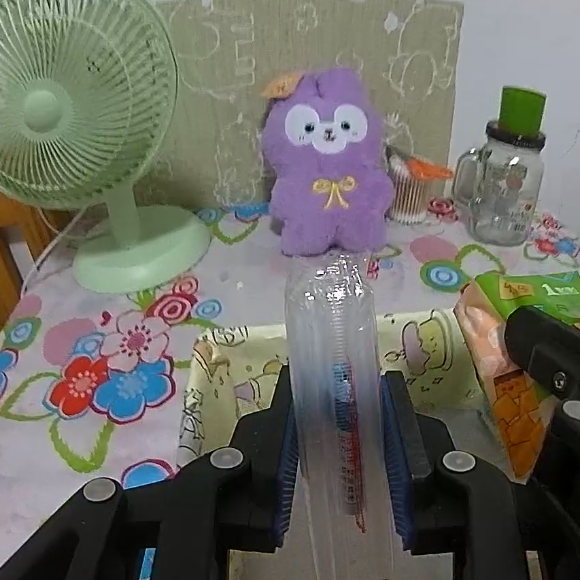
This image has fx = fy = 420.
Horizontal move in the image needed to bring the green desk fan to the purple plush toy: right.
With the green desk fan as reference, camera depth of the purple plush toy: farther.
